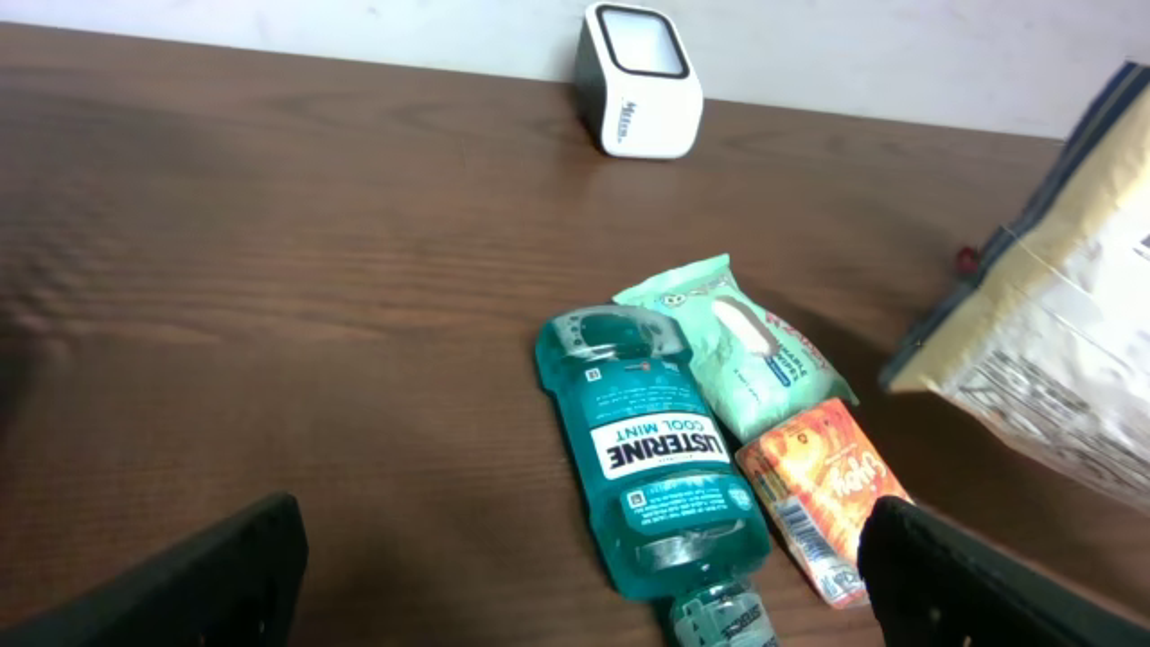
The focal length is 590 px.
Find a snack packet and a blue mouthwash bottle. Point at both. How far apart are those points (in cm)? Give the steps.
Snack packet: at (820, 477), depth ≈ 23.8 cm
Blue mouthwash bottle: at (676, 518), depth ≈ 21.2 cm
Difference across the image ≈ 6.4 cm
Depth difference = 23.8 − 21.2 = 2.6 cm
Total distance = √(difference across the image² + depth difference²) = √(6.4² + 2.6²) = 6.9 cm
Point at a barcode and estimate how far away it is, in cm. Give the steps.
Pixel: (800, 529)
Edges: (783, 503), (822, 559)
Span in the image = √((822 − 783)² + (559 − 503)²) = 68 px
Real span ≈ 2.7 cm
Depth = focal length × real span / span in the image = 590 × 2.7 / 68 = 23.4 cm
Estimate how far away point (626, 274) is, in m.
0.377
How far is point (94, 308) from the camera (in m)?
0.270
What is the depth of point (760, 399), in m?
0.281
